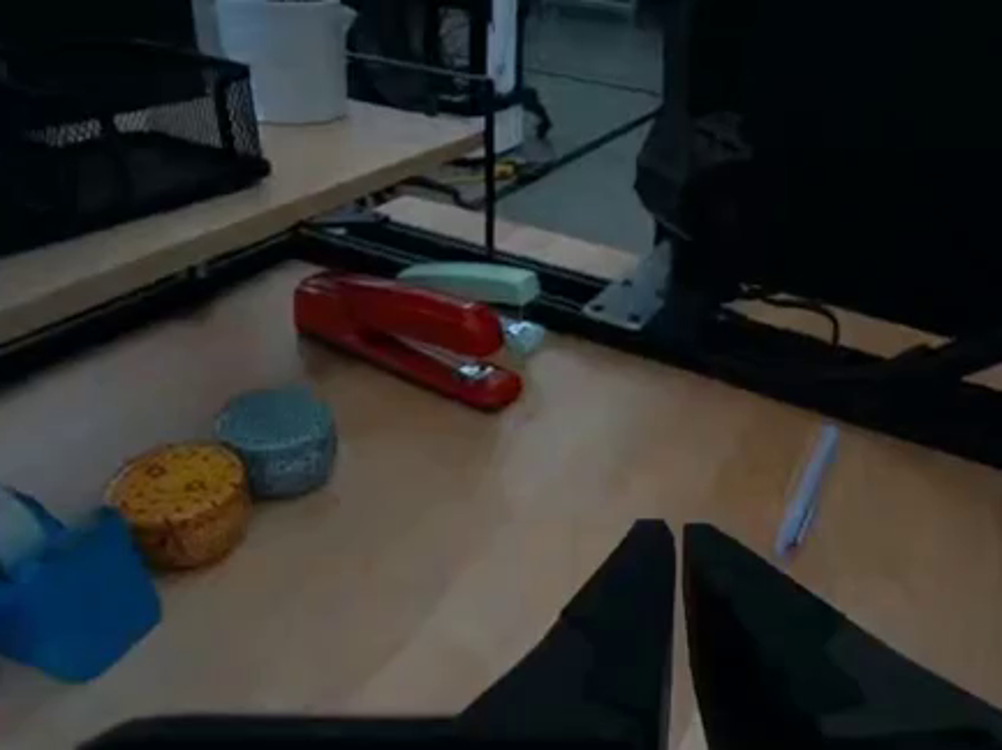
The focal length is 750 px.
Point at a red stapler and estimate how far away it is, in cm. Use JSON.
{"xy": [426, 334], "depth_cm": 50.8}
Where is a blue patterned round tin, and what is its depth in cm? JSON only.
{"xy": [278, 429], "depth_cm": 40.4}
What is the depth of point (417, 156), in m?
0.469
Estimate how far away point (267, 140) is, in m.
0.470
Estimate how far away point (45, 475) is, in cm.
41.9
